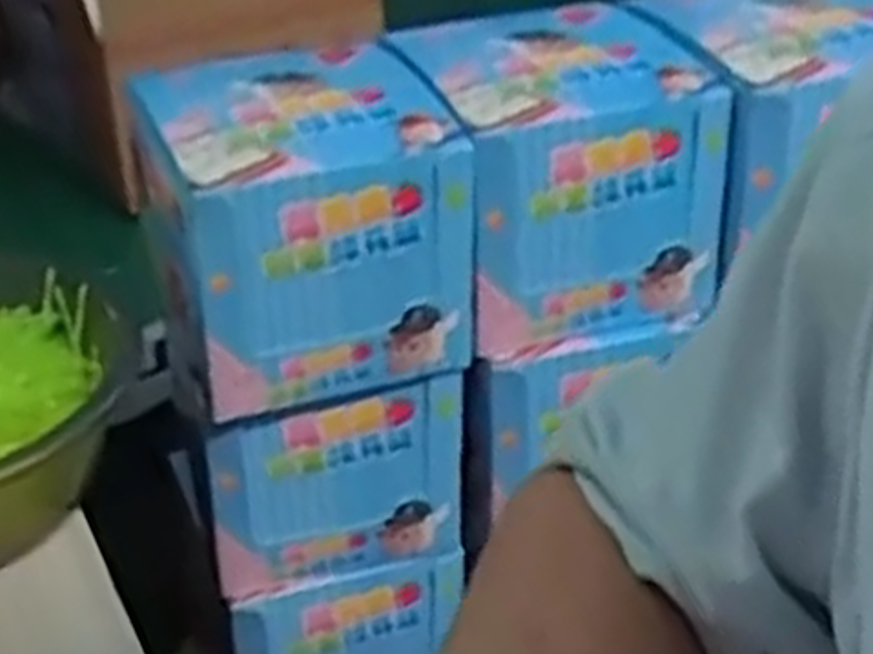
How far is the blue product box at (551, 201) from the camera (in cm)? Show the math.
Edges: (544, 8), (615, 330)
Physical size ≈ 18.6 cm
Size in the image = √((615 - 544)² + (330 - 8)²) = 330 px
Focal length ≈ 1430 px
Distance = focal length × physical size / size in the image = 1430 × 18.6 / 330 = 80.6 cm
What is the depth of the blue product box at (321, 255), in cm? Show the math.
Edges: (299, 49), (299, 406)
Physical size ≈ 19.2 cm
Size in the image = 406 - 49 = 357 px
Distance = focal length × physical size / size in the image = 1430 × 19.2 / 357 = 76.9 cm
